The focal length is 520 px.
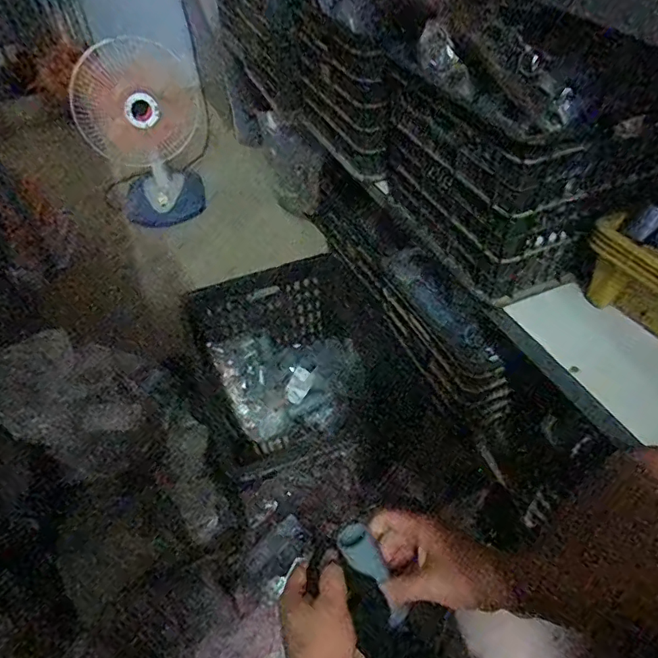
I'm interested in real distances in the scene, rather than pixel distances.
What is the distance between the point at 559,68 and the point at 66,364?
0.90 metres

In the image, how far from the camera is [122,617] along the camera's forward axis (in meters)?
0.72

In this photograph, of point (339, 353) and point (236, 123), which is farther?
point (236, 123)

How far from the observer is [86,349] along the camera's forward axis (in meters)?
0.99

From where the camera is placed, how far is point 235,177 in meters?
1.85

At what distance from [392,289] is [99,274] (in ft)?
3.26

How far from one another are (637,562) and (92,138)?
1801 mm

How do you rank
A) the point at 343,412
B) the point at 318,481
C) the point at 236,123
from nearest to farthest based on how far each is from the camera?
1. the point at 318,481
2. the point at 343,412
3. the point at 236,123

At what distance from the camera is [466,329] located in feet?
3.19

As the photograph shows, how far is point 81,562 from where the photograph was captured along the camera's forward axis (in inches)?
29.59

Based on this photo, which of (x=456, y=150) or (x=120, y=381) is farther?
(x=120, y=381)

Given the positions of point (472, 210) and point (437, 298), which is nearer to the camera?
point (472, 210)

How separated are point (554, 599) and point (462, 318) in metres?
0.56

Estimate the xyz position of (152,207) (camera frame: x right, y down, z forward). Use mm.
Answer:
(-605, -417, 1792)

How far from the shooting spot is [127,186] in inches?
69.69

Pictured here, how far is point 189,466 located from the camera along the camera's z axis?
0.97 meters

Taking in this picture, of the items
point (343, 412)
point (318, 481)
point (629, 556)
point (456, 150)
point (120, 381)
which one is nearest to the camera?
point (629, 556)

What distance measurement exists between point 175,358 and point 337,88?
2.110ft

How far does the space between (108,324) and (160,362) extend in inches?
5.25

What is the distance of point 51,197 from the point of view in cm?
159.8

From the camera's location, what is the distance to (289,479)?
0.87 m

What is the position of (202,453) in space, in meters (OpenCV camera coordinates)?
(-0.243, 0.240, 1.002)

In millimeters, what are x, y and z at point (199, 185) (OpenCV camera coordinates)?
(-454, -502, 1830)
